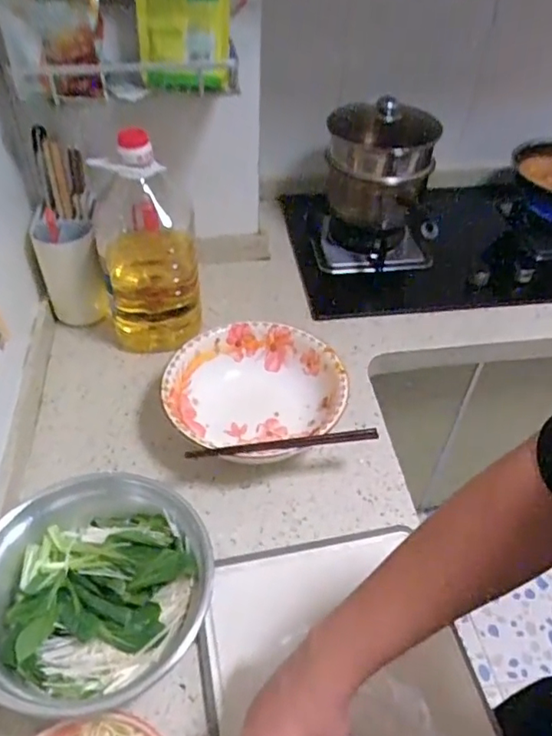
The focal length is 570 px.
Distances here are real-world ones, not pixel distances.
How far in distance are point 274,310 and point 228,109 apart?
36.1 cm

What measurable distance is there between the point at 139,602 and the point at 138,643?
42 millimetres

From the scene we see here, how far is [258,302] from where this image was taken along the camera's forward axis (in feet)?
3.54

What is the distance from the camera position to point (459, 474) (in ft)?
5.00

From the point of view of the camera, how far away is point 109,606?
2.036ft

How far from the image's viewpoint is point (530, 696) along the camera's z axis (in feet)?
2.39

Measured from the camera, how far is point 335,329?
3.361 feet

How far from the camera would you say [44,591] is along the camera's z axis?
62.8 cm

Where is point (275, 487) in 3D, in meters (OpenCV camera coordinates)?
(-0.001, 0.167, 0.793)

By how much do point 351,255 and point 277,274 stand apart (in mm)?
153

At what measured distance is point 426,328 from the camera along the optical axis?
1.03m

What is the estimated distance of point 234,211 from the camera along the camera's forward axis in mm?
1122

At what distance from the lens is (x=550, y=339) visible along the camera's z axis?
1020 millimetres

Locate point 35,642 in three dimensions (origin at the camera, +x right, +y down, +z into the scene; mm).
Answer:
(-251, 287, 596)

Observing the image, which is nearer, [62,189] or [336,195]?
[62,189]

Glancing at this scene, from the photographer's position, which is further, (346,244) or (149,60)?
(346,244)

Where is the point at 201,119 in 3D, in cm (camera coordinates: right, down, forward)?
(-11.9, -39.5, 90.7)

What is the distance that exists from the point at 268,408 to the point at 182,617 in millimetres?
336

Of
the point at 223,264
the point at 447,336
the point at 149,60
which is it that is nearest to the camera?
the point at 149,60

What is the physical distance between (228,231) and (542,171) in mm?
665

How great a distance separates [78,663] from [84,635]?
27mm

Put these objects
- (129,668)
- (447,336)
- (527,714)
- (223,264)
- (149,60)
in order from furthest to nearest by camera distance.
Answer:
1. (223,264)
2. (447,336)
3. (149,60)
4. (527,714)
5. (129,668)
